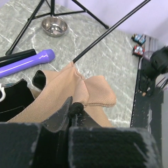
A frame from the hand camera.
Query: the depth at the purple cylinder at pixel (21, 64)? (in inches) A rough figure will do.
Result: 18 in
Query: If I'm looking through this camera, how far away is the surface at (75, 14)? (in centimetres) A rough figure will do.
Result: 73 cm
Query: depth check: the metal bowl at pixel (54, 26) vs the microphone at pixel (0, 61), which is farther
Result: the metal bowl
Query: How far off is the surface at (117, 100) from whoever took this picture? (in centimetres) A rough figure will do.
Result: 52 cm
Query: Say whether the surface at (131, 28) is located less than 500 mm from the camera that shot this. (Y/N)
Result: N
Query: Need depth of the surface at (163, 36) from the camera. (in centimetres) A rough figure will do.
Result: 76 cm
